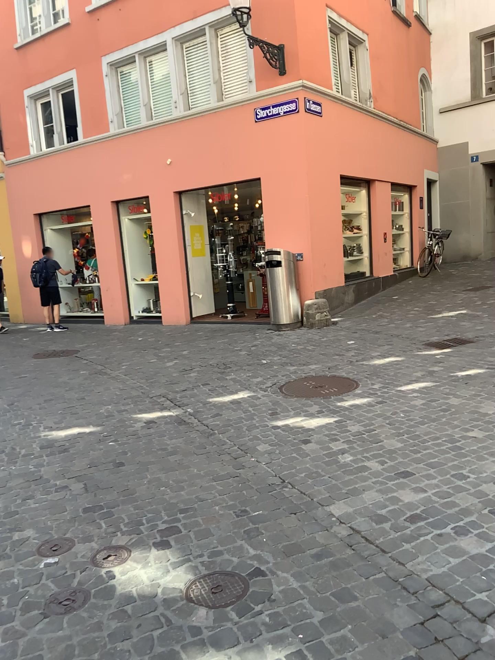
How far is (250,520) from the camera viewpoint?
2758mm

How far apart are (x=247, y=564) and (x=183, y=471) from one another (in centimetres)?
116

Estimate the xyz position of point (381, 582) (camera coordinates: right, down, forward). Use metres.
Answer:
(0.52, 1.00, 2.17)

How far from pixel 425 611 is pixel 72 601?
1349mm

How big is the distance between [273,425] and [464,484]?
5.39ft

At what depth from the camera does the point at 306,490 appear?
306 cm

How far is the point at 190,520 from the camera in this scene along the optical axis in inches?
110

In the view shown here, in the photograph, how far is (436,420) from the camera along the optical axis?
390cm

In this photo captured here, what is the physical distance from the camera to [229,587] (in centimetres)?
220

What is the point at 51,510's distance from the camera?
9.83ft

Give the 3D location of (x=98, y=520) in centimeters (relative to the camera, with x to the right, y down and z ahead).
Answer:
(-77, 99, 284)

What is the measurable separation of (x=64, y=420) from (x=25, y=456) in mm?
872

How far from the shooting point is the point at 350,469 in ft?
10.7

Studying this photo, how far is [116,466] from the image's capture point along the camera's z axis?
11.8 feet

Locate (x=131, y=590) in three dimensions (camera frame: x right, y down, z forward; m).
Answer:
(-0.47, 1.06, 2.22)

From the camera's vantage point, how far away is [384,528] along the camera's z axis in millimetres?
2572
